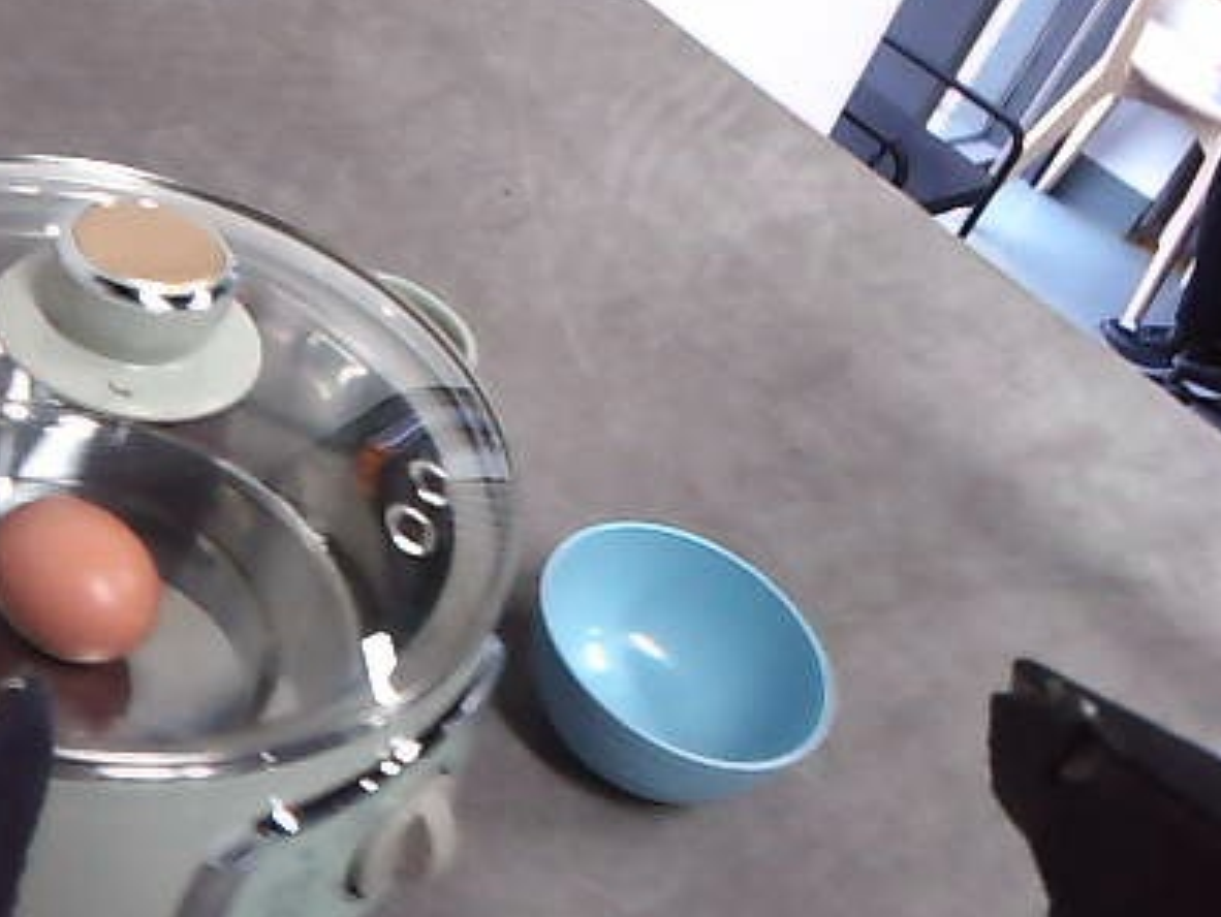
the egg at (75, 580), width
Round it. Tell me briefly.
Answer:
Edge to edge, the egg at (75, 580) spans 6 cm.
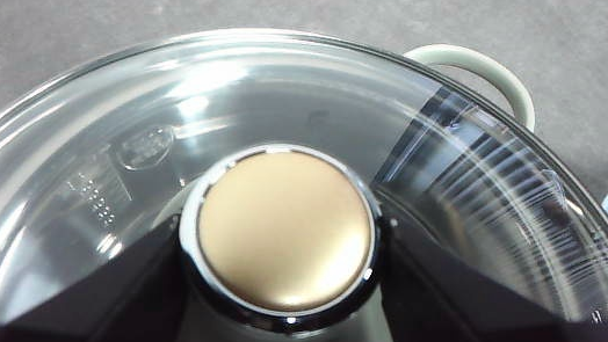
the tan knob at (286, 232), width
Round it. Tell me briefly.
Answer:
Edge to edge, the tan knob at (286, 232) spans 3 cm.
